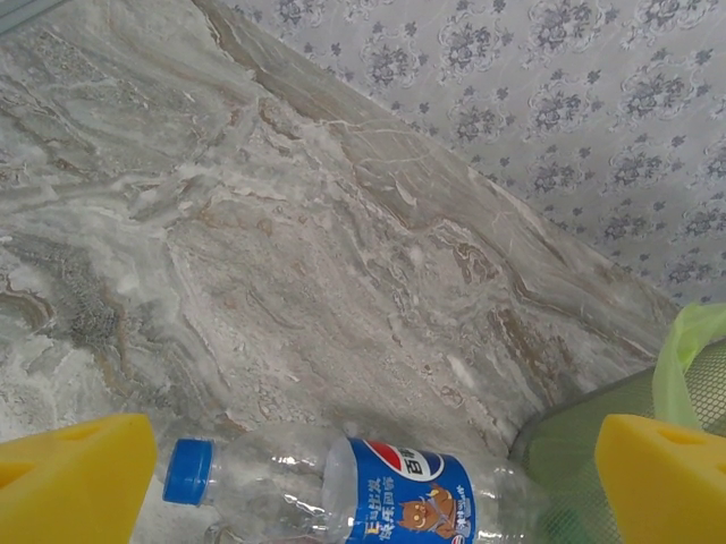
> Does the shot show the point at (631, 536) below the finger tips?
Yes
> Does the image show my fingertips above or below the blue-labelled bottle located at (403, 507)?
Above
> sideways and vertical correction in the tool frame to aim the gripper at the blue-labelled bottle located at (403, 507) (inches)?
0.6 inches to the right, 5.8 inches down
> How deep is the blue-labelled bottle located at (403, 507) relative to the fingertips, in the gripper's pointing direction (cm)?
Approximately 9.3 centimeters
